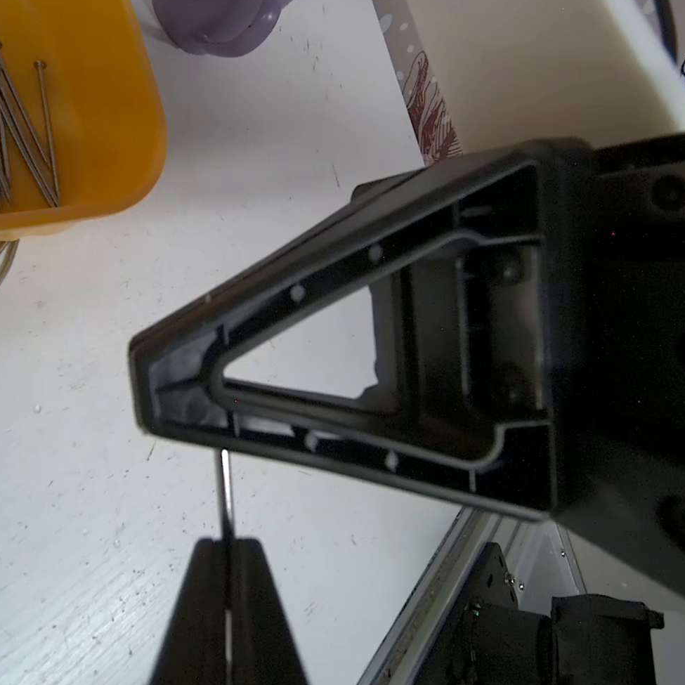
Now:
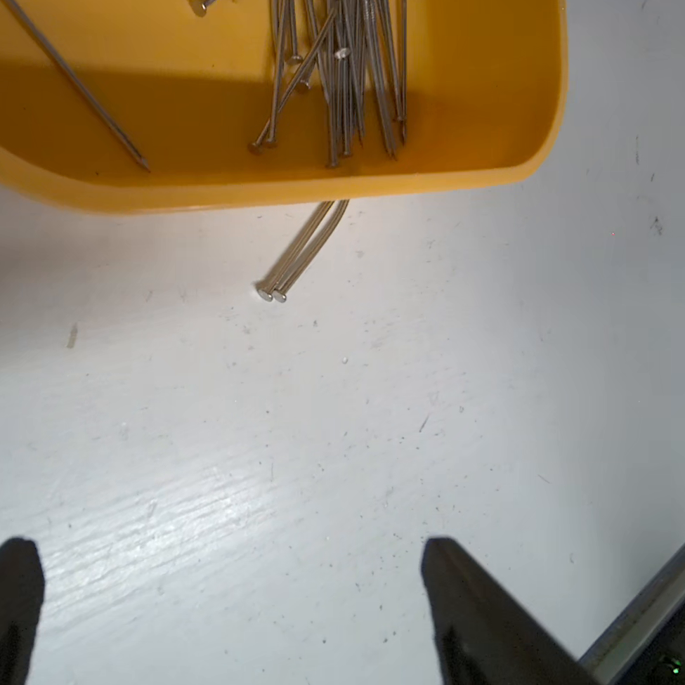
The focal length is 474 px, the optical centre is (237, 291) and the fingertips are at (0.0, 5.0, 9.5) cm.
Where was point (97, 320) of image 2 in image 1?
out of view
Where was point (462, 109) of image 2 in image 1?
[108, 154]
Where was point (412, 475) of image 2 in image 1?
[146, 506]
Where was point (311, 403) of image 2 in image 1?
[0, 461]
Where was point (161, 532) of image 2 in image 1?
out of view
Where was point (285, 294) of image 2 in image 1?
out of view
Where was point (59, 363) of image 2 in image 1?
out of view
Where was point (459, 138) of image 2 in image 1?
[109, 177]
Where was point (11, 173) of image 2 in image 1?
out of view
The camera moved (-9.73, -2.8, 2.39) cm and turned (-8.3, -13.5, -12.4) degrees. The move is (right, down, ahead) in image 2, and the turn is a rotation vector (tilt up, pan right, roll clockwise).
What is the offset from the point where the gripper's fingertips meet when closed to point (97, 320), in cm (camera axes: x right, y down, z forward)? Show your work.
In image 1: out of view, so can't triangulate
Depth by eye: about 16.7 cm
Right of the camera = (x - centre x) * depth / focal length = (97 - 237) * 16.7 / 474 = -4.9 cm
Down from the camera = (y - centre y) * depth / focal length = (320 - 291) * 16.7 / 474 = 1.0 cm
From the fingertips = (right, down, depth) - fingertips = (-4.9, 1.0, 16.7) - (0.0, 5.0, 9.5) = (-4.9, -4.0, 7.2) cm
Between the fingers? no
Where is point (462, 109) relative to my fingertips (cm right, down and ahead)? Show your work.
In image 1: (108, 154)
Lens distortion: small
With the camera's turn undone = (108, 154) rotated by (8.3, 13.5, 12.4) degrees = (259, 68)
Disparity in x = 259 - 462 = -203 px
Pixels from centre = 259 - 237 = 22 px
Depth = (focal length * move right - pixels from centre * move ahead) / disparity = (474 * (-9.73) - 22 * 2.39) / (-203) = (-4612.02 - 52.58) / (-203) = -4664.6 / (-203) = 23.0 cm
Right of the camera: about 11.0 cm
Down from the camera: about -8.2 cm
From the fingertips = (right, down, depth) - fingertips = (11.0, -8.2, 23.0) - (0.0, 5.0, 9.5) = (11.0, -13.2, 13.5) cm
Between the fingers? no
